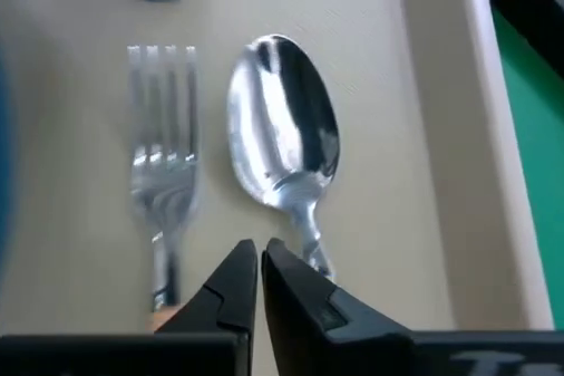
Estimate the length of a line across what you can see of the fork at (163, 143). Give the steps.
True size ≈ 9.8 cm
Edges: (161, 46), (167, 304)
Size in pixels = √((167 - 161)² + (304 - 46)²) = 258 px
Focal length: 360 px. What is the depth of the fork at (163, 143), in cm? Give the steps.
Distance from the camera = focal length × true size / size in pixels = 360 × 9.8 / 258 = 13.7 cm
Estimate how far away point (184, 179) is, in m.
0.13
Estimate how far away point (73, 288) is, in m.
0.13
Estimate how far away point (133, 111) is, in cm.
13.7
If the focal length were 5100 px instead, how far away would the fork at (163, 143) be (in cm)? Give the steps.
Distance from the camera = focal length × true size / size in pixels = 5100 × 9.8 / 258 = 193.7 cm
